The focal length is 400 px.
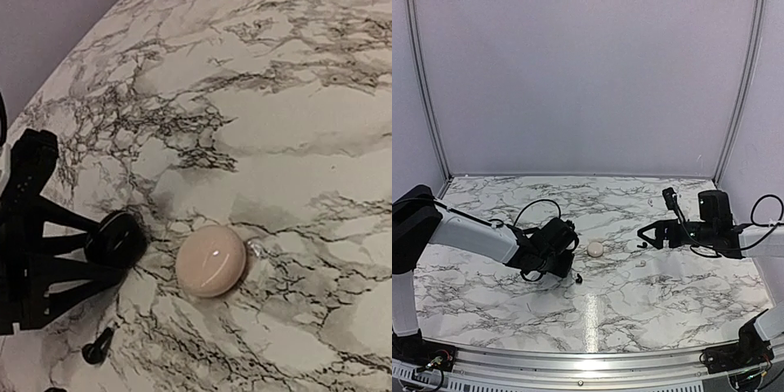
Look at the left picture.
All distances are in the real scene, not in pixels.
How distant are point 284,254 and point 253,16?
0.297 m

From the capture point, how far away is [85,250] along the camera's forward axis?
32.3 centimetres

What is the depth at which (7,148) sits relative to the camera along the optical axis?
23.4 centimetres

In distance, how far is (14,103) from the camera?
29.43 inches

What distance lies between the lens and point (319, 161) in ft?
0.882

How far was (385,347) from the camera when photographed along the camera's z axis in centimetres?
18.2

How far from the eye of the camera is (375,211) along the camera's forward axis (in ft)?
0.743

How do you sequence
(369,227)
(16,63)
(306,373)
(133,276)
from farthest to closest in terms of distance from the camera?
(16,63) → (133,276) → (369,227) → (306,373)

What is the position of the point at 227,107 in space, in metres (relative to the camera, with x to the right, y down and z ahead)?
(0.028, -0.080, 0.357)

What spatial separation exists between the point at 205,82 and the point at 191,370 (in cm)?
27.5

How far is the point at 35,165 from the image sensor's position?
0.764ft

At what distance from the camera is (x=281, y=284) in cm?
23.7

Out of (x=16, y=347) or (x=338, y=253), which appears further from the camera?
(x=16, y=347)

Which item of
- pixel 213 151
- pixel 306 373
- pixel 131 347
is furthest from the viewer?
pixel 213 151

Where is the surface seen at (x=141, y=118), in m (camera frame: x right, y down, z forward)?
(-0.060, -0.083, 0.430)

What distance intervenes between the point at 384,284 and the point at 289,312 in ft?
0.189

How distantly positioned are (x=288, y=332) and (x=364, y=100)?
0.176 m

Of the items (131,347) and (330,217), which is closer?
(330,217)

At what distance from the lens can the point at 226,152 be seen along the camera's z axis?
32.5cm

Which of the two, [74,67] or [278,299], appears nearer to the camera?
[278,299]

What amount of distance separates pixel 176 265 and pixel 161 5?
478 mm

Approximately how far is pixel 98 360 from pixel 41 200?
132 mm

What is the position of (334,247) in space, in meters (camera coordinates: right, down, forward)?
(0.083, 0.031, 0.229)
